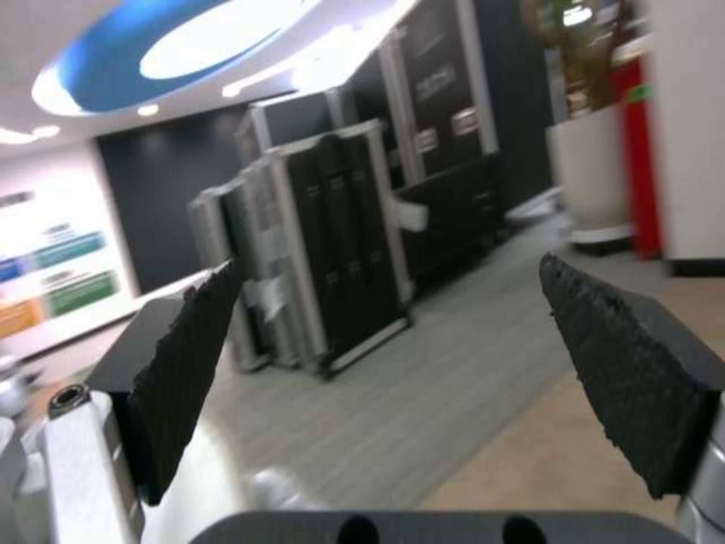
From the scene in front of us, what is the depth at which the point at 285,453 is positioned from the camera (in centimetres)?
110.4

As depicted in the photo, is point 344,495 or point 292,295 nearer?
point 344,495

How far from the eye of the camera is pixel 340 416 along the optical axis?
3.843 feet

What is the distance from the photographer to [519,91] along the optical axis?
7.949 feet

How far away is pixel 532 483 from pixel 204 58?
495.0 cm

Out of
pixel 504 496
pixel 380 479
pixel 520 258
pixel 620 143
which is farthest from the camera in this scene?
pixel 520 258

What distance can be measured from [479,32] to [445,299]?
1.340 metres

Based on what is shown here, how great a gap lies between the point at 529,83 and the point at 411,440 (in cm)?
224.4

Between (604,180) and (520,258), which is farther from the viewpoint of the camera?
(520,258)

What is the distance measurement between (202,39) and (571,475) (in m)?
4.719

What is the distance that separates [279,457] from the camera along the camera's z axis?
1.098m

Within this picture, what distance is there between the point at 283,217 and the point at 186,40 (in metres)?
3.662

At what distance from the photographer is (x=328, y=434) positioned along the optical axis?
111.2 centimetres

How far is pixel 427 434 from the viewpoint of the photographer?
0.936 m

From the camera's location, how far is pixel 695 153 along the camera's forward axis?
1106 mm

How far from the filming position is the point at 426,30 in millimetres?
2391

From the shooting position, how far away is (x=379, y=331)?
1.579 meters

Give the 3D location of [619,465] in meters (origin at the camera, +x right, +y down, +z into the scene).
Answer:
(0.464, 0.266, 0.652)

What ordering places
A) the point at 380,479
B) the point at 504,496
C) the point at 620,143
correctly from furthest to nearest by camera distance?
the point at 620,143
the point at 380,479
the point at 504,496

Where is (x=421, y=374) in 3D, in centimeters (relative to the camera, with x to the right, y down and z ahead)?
(19.2, 26.0, 121.1)

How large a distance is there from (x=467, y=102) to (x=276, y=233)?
1472 mm

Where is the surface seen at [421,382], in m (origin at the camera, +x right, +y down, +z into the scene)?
(0.186, 0.272, 1.173)

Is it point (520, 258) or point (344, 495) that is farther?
point (520, 258)
